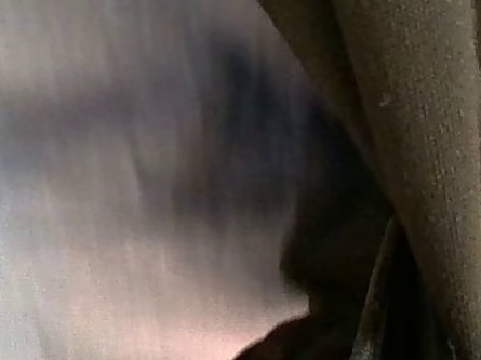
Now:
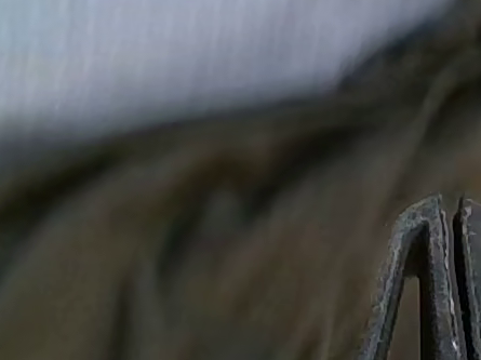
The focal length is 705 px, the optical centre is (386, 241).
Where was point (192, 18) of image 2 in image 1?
out of view
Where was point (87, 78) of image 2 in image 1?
out of view
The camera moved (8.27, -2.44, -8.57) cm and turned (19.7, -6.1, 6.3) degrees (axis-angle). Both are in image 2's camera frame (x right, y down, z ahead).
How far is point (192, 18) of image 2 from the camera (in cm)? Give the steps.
In image 1: out of view, so can't triangulate
Depth by eye ≈ 19.5 cm
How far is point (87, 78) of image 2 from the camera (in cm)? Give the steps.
In image 1: out of view, so can't triangulate
Depth by eye ≈ 18.4 cm
